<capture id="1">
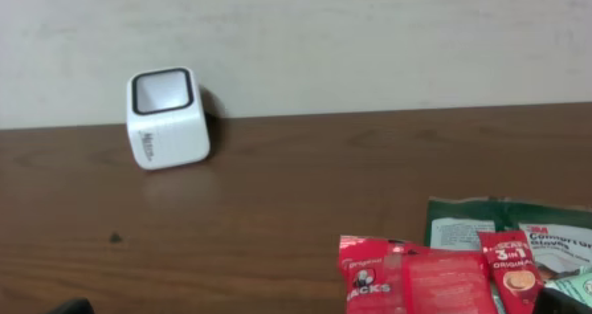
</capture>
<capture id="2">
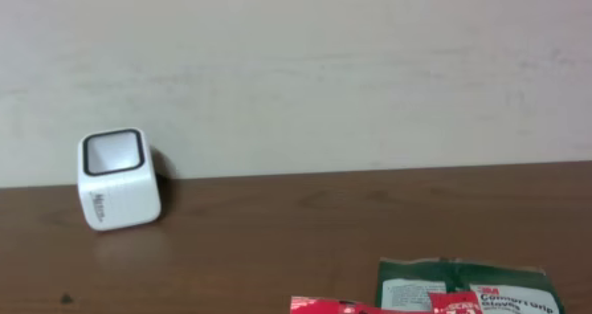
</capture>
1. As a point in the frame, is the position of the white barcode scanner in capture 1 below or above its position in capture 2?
above
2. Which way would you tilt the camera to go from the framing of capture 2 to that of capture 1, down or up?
down
